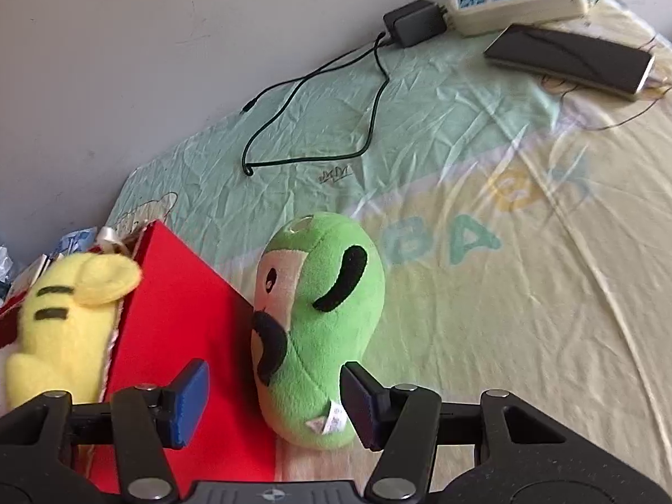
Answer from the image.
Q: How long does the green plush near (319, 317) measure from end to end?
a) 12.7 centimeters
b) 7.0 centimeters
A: a
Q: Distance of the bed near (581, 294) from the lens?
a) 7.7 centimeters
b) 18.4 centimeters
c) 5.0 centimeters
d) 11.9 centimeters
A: b
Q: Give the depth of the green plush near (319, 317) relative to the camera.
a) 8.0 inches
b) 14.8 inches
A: a
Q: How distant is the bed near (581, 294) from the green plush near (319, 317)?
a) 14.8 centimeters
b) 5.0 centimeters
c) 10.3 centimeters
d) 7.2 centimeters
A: a
